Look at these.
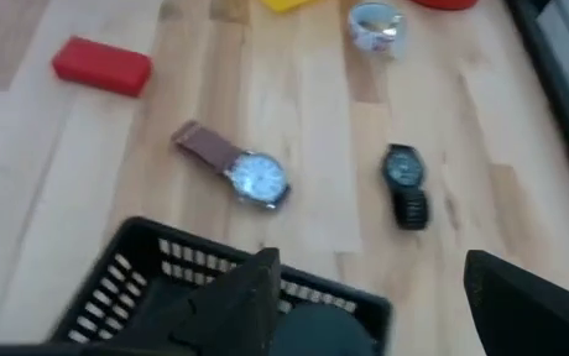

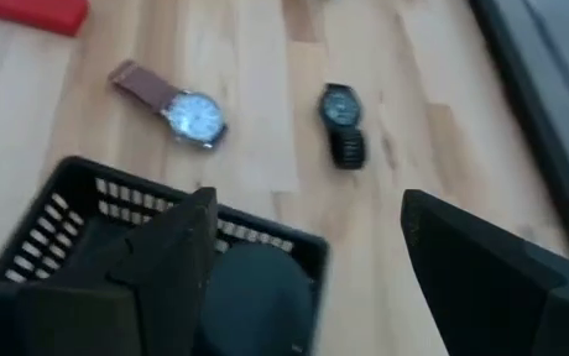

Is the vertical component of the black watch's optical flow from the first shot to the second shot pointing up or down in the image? up
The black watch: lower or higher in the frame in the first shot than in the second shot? lower
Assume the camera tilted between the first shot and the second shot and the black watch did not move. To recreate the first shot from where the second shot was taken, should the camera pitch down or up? up
